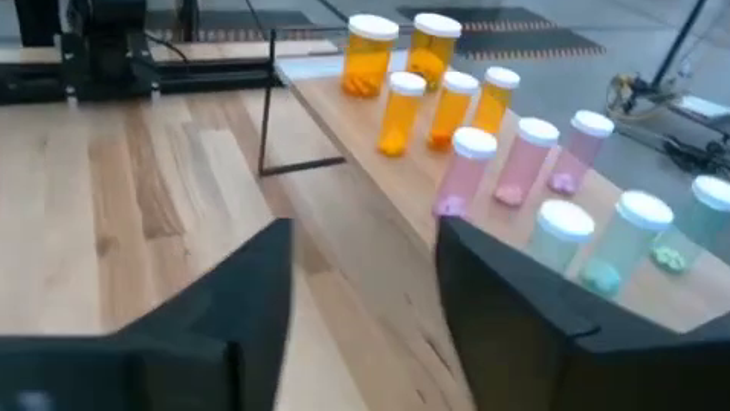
the white cap at pixel (718, 194) side relative to gripper (left/right)	right
the white cap at pixel (718, 194) depth estimate (centimetres)	30.4
the small orange bottle at pixel (460, 84) left or right of hand	right
camera range to the small orange bottle at pixel (460, 84) (centimetres)	39.2
